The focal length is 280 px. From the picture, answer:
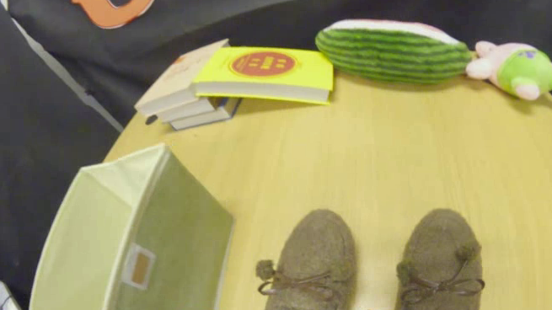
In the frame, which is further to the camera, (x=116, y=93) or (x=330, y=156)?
(x=116, y=93)

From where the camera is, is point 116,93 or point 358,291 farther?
point 116,93

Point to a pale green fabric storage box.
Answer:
[136, 257]

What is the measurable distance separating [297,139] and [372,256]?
10.61 inches

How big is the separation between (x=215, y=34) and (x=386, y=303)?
0.842 metres

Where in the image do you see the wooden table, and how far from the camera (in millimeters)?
(415,156), 371 millimeters

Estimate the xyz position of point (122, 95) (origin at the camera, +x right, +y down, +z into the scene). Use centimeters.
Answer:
(-61.9, -31.6, 99.5)

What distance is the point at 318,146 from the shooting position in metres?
0.453

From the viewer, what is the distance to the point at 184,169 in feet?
1.021

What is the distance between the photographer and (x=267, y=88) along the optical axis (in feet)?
1.737

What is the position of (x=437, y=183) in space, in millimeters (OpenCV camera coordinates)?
(216, 33, 325)

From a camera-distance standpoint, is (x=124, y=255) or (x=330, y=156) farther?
(x=330, y=156)

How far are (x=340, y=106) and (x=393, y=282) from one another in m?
0.373

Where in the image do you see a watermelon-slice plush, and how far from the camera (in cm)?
(393, 50), 42.4 cm

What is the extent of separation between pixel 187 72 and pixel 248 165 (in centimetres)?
32.3

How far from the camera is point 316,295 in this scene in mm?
209

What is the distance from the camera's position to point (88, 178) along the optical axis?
35.2 centimetres

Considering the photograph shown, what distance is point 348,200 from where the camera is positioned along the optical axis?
1.169ft

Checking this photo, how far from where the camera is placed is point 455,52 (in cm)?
40.2

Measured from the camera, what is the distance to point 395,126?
428 mm
